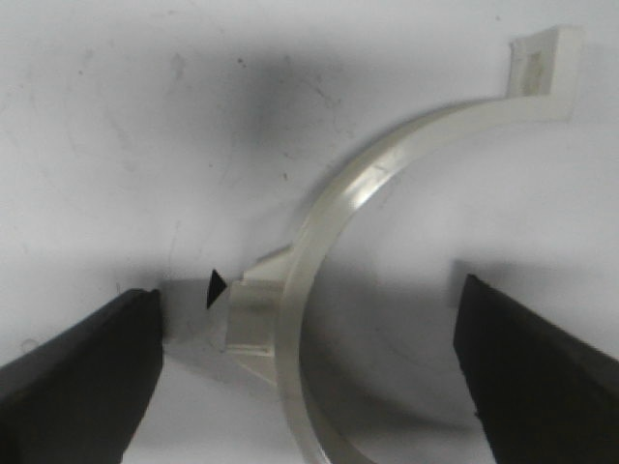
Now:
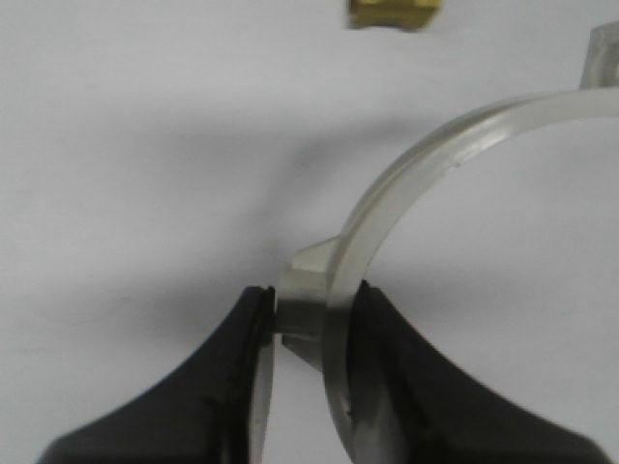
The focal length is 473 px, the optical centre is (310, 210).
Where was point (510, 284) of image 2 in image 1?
out of view
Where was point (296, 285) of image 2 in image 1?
moved
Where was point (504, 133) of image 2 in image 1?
moved
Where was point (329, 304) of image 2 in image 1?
moved
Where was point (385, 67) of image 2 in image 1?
out of view
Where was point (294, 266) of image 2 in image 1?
moved
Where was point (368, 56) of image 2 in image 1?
out of view
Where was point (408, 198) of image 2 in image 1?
moved
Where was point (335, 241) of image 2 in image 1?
moved
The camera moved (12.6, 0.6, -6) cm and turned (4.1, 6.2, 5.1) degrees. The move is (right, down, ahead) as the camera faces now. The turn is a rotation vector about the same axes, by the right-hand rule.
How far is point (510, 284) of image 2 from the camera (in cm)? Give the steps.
Match in image 1: out of view, so can't triangulate
Estimated depth ≈ 23.4 cm
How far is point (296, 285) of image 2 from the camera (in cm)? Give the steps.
Match in image 1: it moved, so can't triangulate
Estimated depth ≈ 12.4 cm
